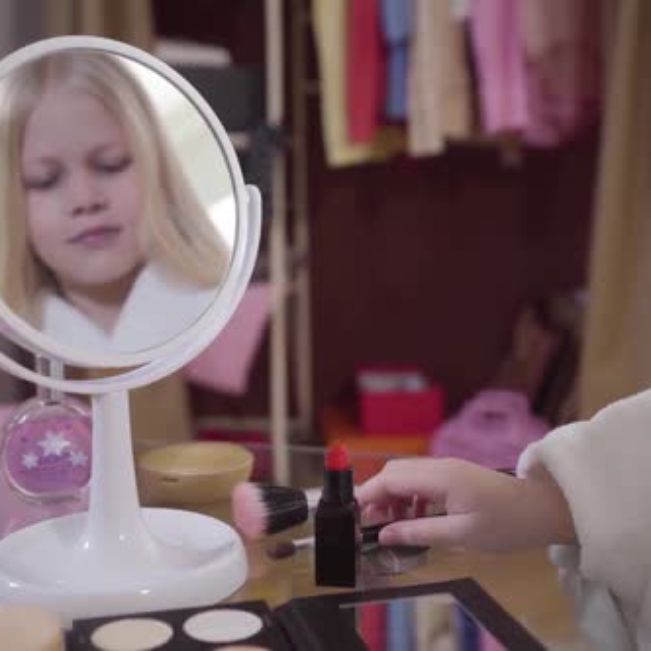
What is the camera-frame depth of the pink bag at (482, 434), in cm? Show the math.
Edge pixels: (436, 430), (549, 429)
Actual size across the view ≈ 23.1 cm
Size in pixels = √((549 − 436)² + (430 − 429)²) = 113 px
Focal length ≈ 1010 px
Depth = focal length × actual size ÷ size in pixels = 1010 × 23.1 ÷ 113 = 206.5 cm
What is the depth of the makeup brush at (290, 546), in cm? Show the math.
Edge pixels: (266, 551), (314, 545)
Actual size across the view ≈ 3.2 cm
Size in pixels = √((314 − 266)² + (551 − 545)²) = 48 px
Depth = focal length × actual size ÷ size in pixels = 1010 × 3.2 ÷ 48 = 67.3 cm
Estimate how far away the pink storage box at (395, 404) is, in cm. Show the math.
Edge pixels: (357, 401), (444, 401)
Actual size across the view ≈ 19.3 cm
Size in pixels = 444 − 357 = 87 px
Depth = focal length × actual size ÷ size in pixels = 1010 × 19.3 ÷ 87 = 224.1 cm
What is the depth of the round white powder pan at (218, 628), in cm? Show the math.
Edge pixels: (182, 628), (264, 623)
Actual size across the view ≈ 4.2 cm
Size in pixels = √((264 − 182)² + (628 − 623)²) = 82 px
Depth = focal length × actual size ÷ size in pixels = 1010 × 4.2 ÷ 82 = 51.7 cm
